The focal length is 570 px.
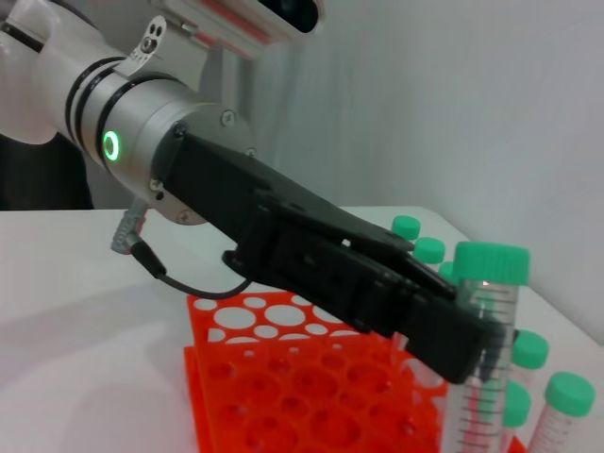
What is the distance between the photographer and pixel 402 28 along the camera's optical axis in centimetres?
84.4

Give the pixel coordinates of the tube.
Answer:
(486, 378)

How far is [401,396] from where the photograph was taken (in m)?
0.394

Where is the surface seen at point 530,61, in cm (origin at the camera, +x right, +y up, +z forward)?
(24.2, 18.1, 62.8)

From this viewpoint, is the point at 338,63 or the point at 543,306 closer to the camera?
the point at 543,306

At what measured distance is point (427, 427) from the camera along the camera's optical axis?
0.374m

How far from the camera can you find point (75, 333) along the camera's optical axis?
1.551ft

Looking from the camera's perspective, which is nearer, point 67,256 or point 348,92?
point 67,256

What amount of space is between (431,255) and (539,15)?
0.362m

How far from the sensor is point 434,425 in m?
0.375

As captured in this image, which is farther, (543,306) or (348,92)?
(348,92)

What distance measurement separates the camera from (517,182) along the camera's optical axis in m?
0.660

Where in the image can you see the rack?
(284, 378)

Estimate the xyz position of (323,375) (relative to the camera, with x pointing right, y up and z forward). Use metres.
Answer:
(0.010, -0.103, 0.400)

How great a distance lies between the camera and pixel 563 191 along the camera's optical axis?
1.971ft

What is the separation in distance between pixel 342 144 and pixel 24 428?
29.80 inches

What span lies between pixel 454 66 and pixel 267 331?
472 millimetres

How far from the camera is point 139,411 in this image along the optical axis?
411 mm

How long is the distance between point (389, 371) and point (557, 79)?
0.374m
